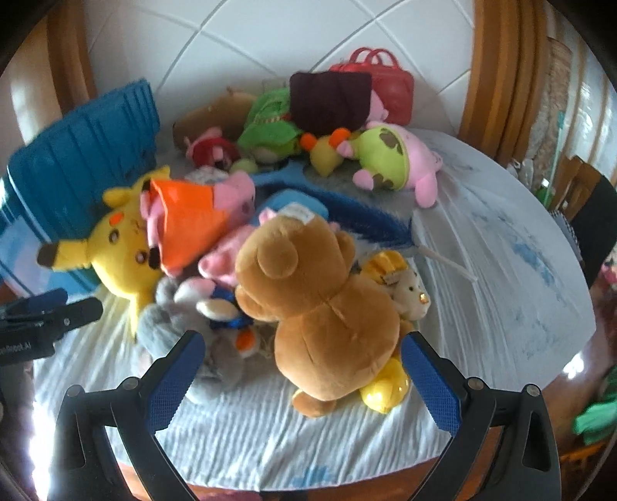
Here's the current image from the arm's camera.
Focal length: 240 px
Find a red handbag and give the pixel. (386, 85)
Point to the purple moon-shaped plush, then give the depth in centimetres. I can't spot any purple moon-shaped plush.
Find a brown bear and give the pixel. (320, 305)
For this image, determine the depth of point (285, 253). That's 15.9 cm.
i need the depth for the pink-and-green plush I'd estimate 38.5 cm.
